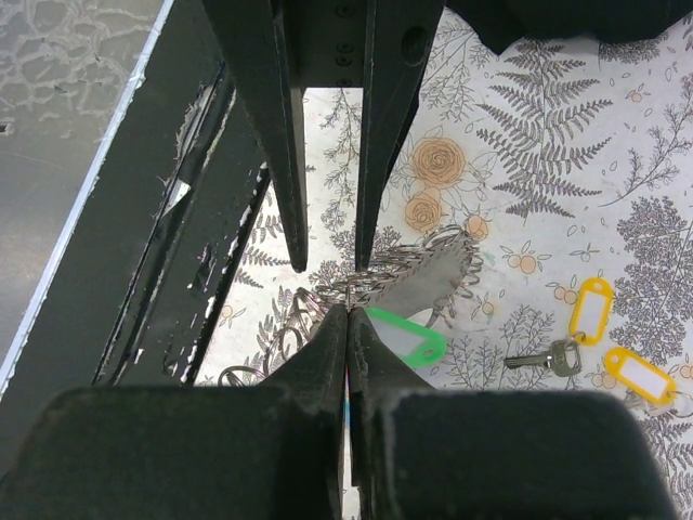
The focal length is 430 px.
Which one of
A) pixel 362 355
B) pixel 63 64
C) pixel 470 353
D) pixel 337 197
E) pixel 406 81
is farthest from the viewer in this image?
pixel 63 64

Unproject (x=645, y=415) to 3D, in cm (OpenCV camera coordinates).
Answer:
(19.8, 10.1, 28.1)

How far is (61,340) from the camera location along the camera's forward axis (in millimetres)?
299

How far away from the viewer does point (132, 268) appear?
12.02 inches

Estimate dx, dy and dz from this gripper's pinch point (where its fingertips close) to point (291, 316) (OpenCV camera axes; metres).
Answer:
(-0.041, 0.018, 0.150)

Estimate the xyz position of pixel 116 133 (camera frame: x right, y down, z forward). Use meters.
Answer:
(-0.180, -0.101, 0.323)

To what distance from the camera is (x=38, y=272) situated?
0.31m

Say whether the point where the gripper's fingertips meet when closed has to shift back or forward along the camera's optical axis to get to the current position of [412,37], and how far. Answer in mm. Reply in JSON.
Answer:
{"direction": "back", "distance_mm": 36}

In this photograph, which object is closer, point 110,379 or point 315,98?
point 110,379

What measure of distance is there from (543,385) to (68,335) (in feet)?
1.09

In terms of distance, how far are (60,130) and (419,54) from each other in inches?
12.78

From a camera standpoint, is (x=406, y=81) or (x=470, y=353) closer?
(x=406, y=81)

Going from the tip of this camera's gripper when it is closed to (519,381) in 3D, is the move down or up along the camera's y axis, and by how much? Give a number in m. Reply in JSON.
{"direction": "down", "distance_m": 0.061}

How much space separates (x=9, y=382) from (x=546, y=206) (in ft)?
1.32

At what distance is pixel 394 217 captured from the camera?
308 mm

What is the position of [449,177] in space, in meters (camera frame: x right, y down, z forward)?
(0.073, -0.065, 0.312)

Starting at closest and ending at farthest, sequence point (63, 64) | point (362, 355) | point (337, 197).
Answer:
point (362, 355) < point (337, 197) < point (63, 64)

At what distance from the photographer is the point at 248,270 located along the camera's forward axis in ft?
1.00

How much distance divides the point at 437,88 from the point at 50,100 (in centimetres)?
30.3

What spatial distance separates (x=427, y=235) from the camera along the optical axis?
1.002 ft

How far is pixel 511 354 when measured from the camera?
29.0cm

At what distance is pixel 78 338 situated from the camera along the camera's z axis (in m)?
0.30

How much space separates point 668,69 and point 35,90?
49.2 cm

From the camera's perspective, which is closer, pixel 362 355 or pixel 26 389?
pixel 362 355

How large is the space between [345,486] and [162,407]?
0.206 ft

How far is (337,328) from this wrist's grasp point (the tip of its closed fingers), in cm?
3.1

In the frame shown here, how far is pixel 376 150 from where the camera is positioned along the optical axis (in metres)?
0.13
